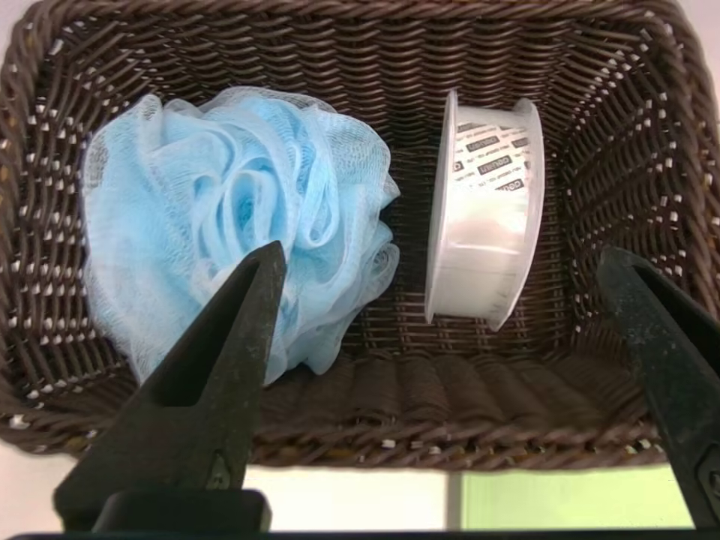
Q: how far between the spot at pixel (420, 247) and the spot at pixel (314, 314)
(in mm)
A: 114
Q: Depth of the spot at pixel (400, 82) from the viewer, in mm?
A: 252
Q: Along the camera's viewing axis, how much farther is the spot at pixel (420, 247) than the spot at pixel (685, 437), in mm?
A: 205
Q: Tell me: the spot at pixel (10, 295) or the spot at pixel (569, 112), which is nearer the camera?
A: spot at pixel (10, 295)
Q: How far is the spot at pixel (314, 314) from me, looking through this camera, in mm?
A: 190
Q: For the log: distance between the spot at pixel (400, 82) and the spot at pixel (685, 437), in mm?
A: 217
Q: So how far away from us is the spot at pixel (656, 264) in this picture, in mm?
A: 199
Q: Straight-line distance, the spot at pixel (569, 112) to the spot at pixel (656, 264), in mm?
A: 102
